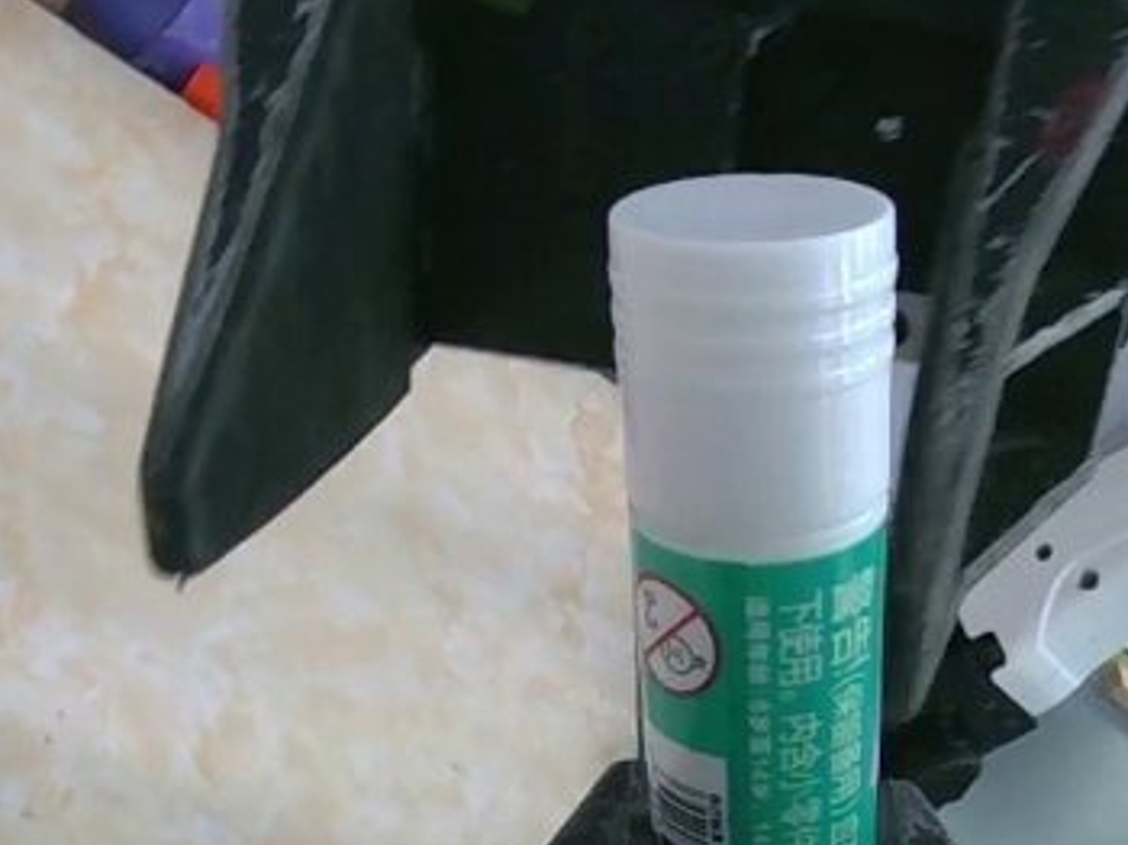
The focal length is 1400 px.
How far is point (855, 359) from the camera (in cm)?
9.4
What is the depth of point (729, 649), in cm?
10.3
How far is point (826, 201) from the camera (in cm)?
9.6
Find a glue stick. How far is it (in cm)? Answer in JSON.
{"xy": [746, 253], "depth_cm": 8.7}
